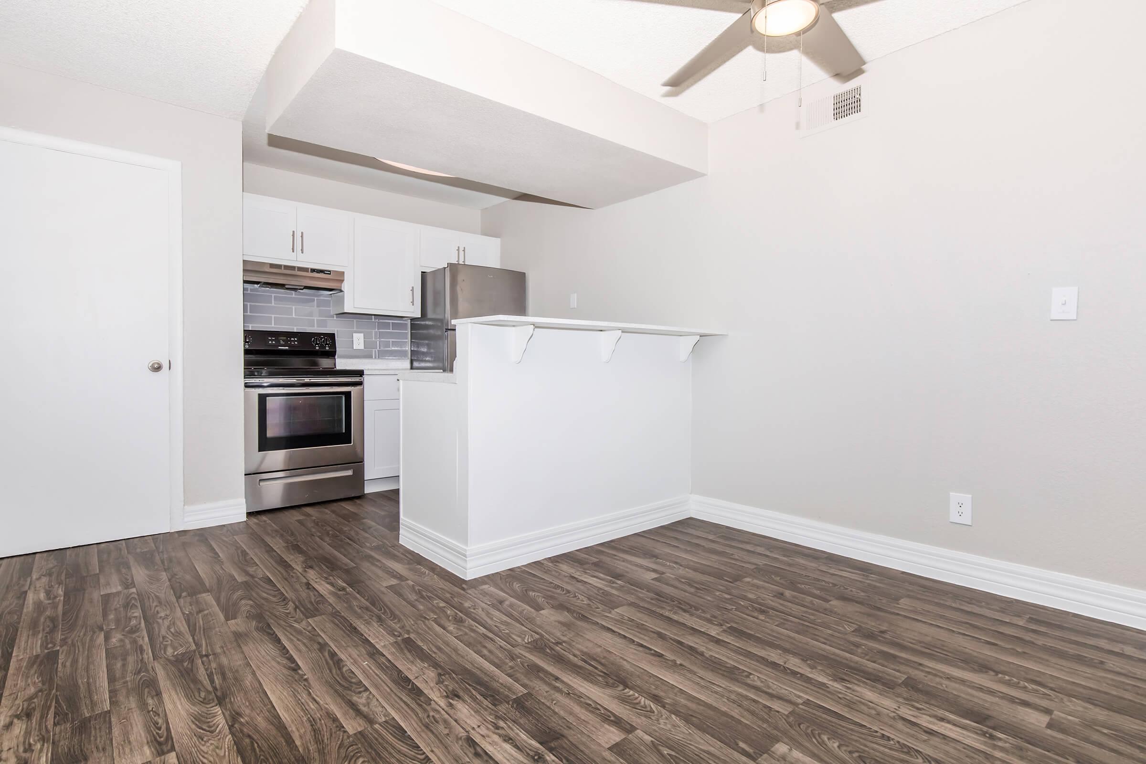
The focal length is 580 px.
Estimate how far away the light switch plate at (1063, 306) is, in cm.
226.2
